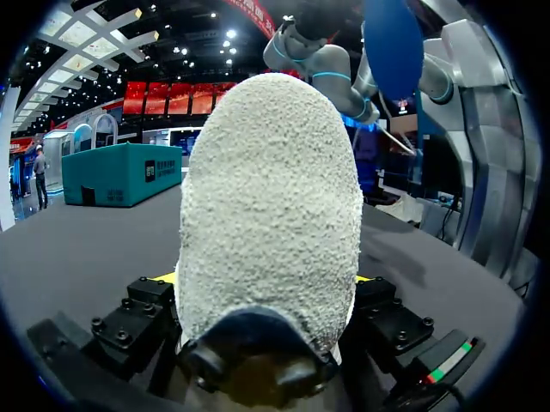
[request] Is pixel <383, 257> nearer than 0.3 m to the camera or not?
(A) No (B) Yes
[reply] (B) Yes
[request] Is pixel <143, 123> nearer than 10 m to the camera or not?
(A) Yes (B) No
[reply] (A) Yes
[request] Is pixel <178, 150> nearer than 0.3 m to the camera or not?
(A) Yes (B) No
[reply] (B) No
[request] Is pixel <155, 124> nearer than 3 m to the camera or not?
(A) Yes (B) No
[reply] (B) No
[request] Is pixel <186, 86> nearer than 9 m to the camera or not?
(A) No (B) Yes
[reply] (B) Yes
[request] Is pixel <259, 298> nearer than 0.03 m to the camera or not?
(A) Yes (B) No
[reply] (B) No
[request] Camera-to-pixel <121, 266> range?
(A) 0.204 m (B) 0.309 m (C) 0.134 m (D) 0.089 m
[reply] (C) 0.134 m
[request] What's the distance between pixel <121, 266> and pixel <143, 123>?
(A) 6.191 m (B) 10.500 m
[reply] (A) 6.191 m
